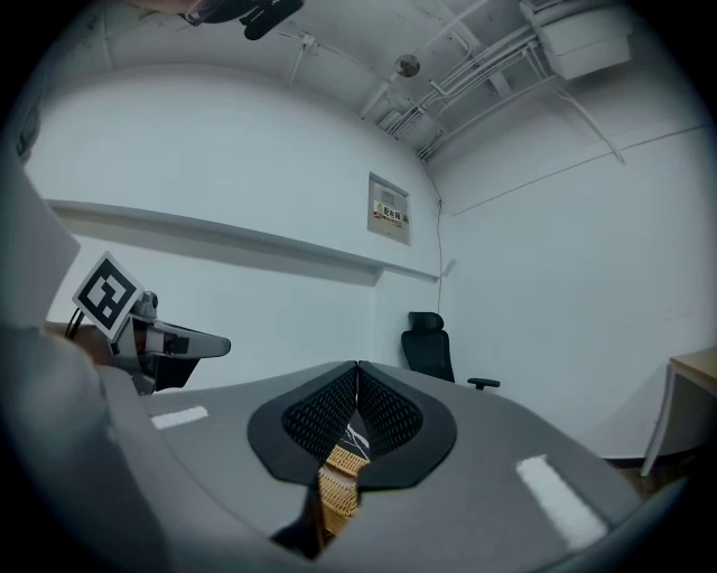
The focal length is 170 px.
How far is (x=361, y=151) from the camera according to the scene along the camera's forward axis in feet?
3.894

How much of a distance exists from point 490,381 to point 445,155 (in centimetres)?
224.7

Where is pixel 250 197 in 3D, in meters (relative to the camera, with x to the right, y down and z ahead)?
(-0.560, -0.422, 0.727)

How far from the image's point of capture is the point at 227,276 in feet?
2.483

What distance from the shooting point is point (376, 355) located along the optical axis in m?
1.089

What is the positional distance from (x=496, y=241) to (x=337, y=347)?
4.715 feet

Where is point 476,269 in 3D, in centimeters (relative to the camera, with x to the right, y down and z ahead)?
(97.1, -8.9, 124.4)

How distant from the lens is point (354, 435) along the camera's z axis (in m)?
0.407

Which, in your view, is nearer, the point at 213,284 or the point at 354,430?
the point at 354,430

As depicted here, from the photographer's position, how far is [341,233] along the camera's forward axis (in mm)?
982

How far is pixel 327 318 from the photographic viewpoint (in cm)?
102.1

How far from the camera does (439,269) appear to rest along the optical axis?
57.39 inches

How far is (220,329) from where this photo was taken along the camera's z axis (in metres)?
0.697

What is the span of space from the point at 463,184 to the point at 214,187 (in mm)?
1971

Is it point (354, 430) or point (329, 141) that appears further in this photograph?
point (329, 141)

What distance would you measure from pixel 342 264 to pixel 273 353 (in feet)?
2.248

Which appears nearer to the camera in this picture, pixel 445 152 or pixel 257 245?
pixel 257 245

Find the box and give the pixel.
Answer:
[337,482]
